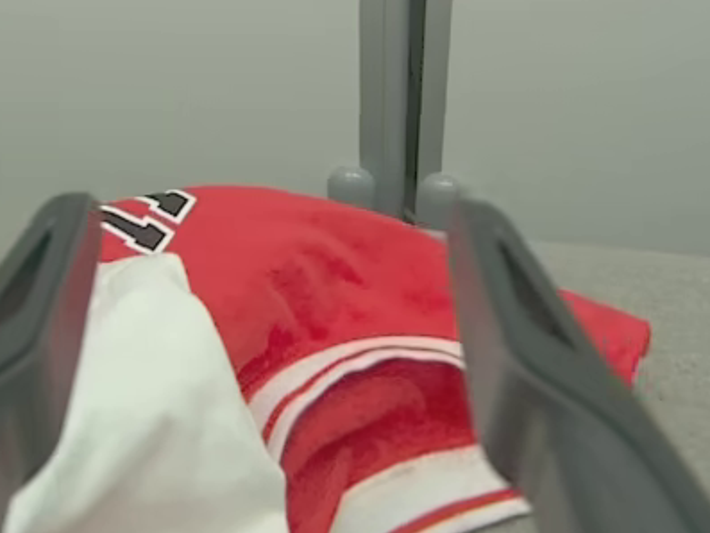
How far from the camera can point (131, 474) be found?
17.5 cm

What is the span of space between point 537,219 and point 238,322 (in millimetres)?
477

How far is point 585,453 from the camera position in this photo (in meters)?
0.077

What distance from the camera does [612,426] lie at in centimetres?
7.9

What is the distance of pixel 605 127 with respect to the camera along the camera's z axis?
621 mm

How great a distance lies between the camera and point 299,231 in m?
0.254

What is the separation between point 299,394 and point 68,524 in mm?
71

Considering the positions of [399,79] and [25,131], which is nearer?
[399,79]

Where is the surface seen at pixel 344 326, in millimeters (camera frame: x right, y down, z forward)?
(-4, 16, 252)

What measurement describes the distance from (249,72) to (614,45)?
259 millimetres

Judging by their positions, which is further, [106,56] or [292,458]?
[106,56]

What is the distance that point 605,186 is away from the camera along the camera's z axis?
64.6 centimetres

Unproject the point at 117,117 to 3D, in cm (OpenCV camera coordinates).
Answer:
(-19.3, -12.1, 69.0)

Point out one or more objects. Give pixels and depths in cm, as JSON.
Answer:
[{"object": "garment", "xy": [183, 473], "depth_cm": 18.2}]

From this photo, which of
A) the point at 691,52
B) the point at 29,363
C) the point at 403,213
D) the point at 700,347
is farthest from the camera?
the point at 403,213

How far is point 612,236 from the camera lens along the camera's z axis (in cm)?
66.5

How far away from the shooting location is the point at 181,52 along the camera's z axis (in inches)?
25.55

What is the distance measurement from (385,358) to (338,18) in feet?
1.399
